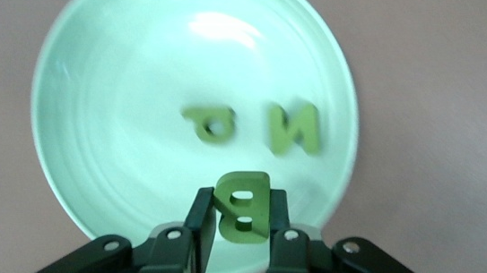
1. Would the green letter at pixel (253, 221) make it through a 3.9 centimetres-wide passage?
Yes
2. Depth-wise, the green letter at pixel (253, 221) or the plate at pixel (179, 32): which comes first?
The green letter
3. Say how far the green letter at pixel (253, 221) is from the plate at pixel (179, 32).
12.9 centimetres
